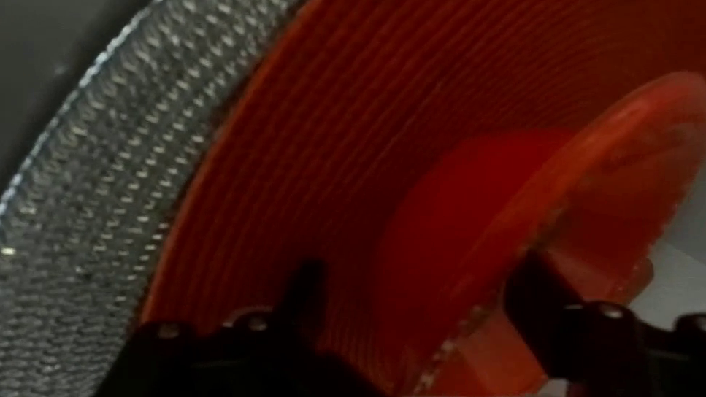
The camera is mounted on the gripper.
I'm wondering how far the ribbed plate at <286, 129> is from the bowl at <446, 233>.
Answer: about 0.06m
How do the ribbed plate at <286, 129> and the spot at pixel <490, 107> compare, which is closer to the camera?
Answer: the ribbed plate at <286, 129>
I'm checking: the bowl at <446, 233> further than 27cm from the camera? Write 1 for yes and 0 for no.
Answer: 0
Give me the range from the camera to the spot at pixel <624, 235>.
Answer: about 0.22m
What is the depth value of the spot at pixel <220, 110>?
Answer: about 0.12m
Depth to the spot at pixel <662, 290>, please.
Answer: about 0.59m
